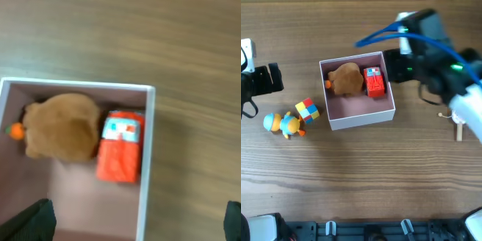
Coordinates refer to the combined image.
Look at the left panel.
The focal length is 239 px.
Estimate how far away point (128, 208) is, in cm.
34.1
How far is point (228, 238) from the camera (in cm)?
9.1
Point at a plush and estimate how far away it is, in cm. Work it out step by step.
Position in the image: (61, 126)
Edge pixels: (23, 124), (98, 129)
Span in the image = sqrt((98 - 23)^2 + (129 - 124)^2) = 75 px
Actual span ≈ 9.9 cm
Distance from the camera = focal length * actual span / span in the image = 239 * 9.9 / 75 = 31.5 cm
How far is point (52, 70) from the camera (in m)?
0.401
